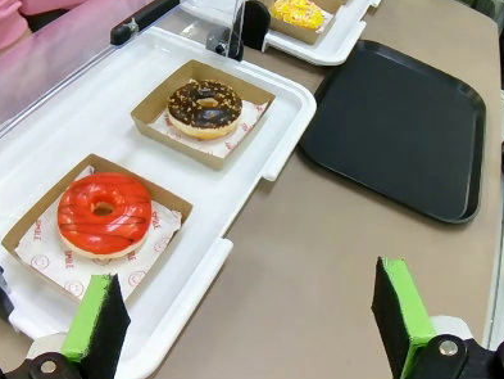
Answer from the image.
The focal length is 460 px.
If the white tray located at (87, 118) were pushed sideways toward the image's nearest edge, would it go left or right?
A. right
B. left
B.
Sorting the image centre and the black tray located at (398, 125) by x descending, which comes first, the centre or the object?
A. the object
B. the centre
A.
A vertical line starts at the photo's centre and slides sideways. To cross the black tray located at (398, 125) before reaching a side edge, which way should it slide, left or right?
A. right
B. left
A.
